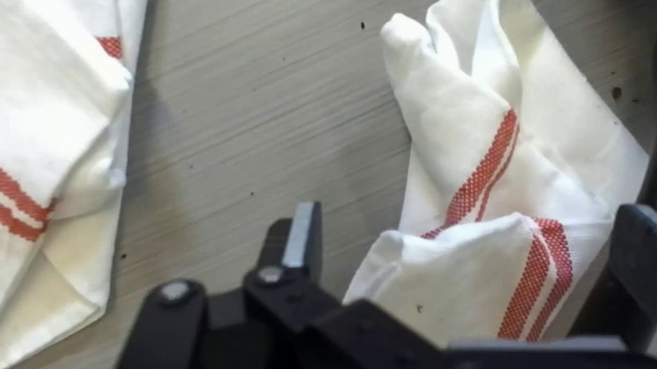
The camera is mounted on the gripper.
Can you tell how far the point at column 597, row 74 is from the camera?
257 millimeters

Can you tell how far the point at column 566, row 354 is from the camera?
95 millimeters

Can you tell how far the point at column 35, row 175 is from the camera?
250 millimeters

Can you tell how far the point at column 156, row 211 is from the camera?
283 millimeters

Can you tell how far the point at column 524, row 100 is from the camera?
254 millimeters

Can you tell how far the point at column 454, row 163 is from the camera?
222 millimeters

